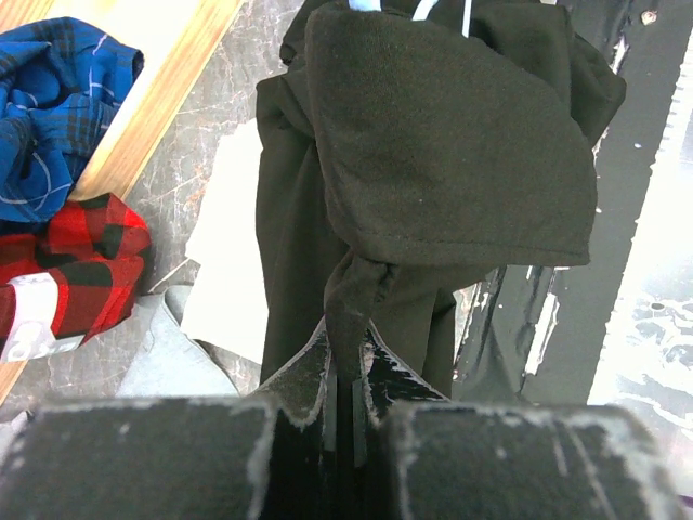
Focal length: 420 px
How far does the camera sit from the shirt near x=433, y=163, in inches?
Somewhere near 3.7 inches.

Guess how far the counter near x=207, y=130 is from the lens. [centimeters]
I'd estimate 45.7 centimeters.

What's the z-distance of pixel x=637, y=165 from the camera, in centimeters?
I'd estimate 35.8 centimeters.

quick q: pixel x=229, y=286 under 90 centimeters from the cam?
Yes.

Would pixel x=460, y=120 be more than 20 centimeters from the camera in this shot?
No.

